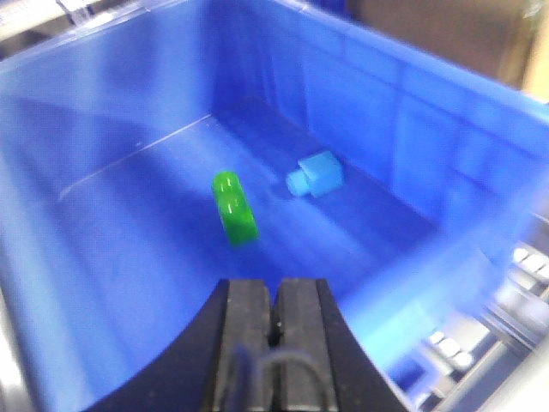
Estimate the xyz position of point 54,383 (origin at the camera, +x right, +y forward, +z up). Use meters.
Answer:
(-0.103, 0.210, -0.096)

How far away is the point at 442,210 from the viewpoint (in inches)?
15.01

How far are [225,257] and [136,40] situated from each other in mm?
265

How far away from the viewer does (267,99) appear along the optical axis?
0.547 metres

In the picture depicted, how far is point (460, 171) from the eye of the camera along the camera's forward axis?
1.116 ft

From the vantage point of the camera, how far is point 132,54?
1.579 ft

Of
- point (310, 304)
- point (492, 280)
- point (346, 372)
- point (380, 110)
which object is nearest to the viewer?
point (346, 372)

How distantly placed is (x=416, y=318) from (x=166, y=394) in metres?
0.235

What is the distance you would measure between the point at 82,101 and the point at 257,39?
0.207 meters

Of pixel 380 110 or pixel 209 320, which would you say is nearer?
pixel 209 320

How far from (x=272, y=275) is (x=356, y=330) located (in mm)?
192

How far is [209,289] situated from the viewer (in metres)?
0.406

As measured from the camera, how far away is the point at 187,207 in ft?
1.577

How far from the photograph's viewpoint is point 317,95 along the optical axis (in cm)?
45.5

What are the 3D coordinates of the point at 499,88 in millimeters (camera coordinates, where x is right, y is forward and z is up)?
(155, 282, 64)

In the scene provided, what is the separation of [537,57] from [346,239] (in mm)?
256

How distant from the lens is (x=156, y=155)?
0.543 metres

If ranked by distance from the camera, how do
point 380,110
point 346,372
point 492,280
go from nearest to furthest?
point 346,372 → point 492,280 → point 380,110

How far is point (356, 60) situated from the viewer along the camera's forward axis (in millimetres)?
384

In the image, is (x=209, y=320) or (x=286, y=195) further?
(x=286, y=195)

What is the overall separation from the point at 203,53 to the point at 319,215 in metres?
0.251

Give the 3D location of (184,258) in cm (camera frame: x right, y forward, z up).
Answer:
(-8.1, 43.4, -7.3)

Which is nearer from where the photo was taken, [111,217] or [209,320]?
[209,320]
